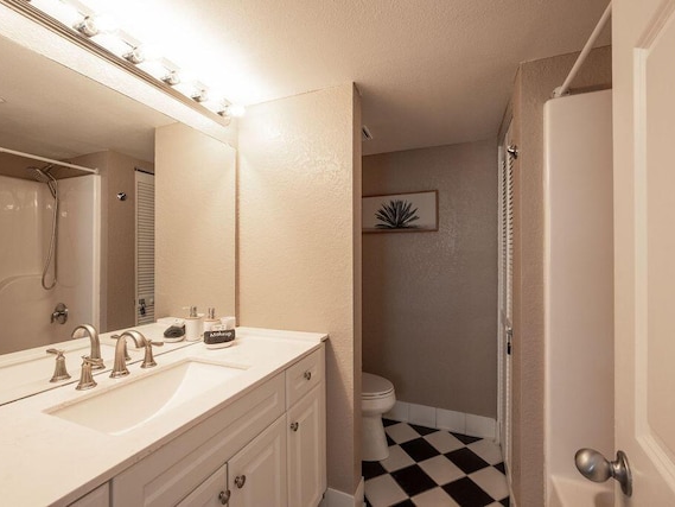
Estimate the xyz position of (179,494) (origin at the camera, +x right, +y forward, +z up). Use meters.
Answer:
(-0.39, 0.75, -0.59)

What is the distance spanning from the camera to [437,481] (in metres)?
1.75

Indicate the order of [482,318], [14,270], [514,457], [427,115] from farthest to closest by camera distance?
[482,318] > [427,115] > [514,457] > [14,270]

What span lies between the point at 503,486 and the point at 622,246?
1811 millimetres

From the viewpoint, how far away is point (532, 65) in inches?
52.4

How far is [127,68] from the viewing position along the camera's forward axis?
48.1 inches

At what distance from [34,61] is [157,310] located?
97cm

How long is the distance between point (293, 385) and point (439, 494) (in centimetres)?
115

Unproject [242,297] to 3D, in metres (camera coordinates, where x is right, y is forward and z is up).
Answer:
(-0.54, 1.73, -0.25)

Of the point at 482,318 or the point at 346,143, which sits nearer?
the point at 346,143

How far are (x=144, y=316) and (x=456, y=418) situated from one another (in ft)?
7.21

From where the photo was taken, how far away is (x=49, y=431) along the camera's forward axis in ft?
2.38

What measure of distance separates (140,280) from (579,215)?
181cm

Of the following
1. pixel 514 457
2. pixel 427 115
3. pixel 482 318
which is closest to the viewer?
pixel 514 457

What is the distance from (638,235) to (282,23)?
1.27m

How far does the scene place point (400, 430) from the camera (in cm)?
230

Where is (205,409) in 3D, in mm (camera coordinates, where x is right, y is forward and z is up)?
(-356, 827, -422)

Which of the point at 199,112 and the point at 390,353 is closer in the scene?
the point at 199,112

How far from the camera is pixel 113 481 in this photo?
0.60 m

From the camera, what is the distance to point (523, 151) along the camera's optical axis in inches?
52.1

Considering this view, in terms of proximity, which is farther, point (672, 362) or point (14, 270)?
point (14, 270)

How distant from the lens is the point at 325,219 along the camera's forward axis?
1552 mm

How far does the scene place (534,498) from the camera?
130 cm
